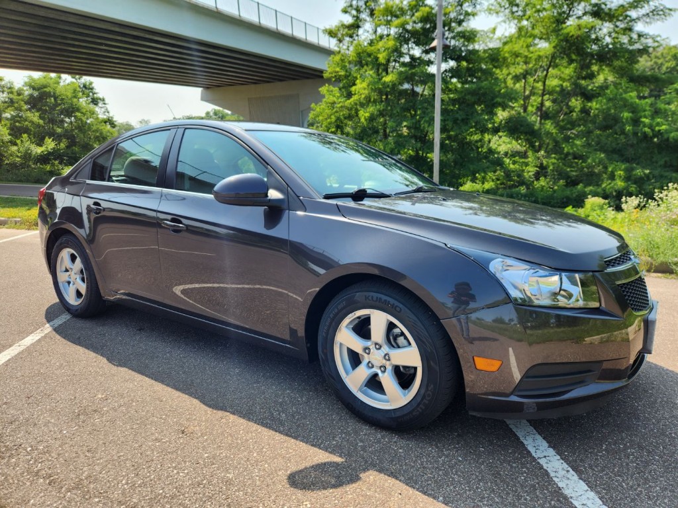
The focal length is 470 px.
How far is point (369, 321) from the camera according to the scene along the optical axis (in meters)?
2.42

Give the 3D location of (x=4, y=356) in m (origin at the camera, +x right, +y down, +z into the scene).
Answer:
(-2.36, 0.72, 3.33)

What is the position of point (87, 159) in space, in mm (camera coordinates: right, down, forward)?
(-2112, -793, 3971)

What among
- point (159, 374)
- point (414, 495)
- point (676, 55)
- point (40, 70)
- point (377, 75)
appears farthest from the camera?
point (40, 70)

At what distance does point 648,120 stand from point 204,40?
66.2ft

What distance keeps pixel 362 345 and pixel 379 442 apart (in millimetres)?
468

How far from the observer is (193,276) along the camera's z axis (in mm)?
3000

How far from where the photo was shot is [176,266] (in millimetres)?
3072

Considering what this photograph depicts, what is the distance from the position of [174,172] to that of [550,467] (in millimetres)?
2771

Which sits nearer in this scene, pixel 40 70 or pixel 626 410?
pixel 626 410

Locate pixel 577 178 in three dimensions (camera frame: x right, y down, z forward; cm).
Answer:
(1034, -329, 2053)

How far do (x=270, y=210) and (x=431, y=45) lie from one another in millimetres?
10835

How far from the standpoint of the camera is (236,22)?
24031 millimetres

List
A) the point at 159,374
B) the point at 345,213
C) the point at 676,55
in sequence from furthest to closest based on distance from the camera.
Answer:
1. the point at 676,55
2. the point at 159,374
3. the point at 345,213

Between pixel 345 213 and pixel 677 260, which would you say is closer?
pixel 345 213

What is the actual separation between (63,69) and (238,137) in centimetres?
3418

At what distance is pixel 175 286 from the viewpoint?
123 inches

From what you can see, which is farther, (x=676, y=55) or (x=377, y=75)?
(x=676, y=55)

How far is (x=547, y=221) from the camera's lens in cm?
255

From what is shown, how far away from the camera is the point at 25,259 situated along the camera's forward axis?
6.47m

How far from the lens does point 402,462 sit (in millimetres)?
2143

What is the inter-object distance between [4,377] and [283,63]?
97.2 feet

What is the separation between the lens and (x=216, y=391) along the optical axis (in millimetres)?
2818
